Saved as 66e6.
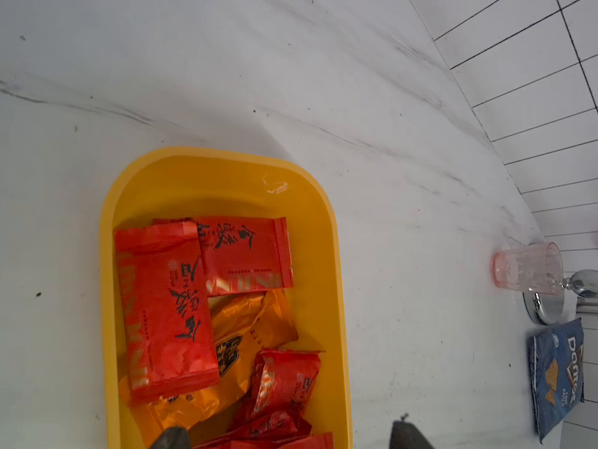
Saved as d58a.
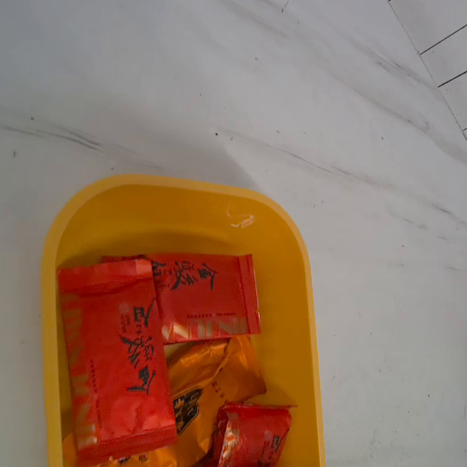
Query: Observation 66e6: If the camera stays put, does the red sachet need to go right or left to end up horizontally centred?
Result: right
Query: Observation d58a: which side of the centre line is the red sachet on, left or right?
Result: left
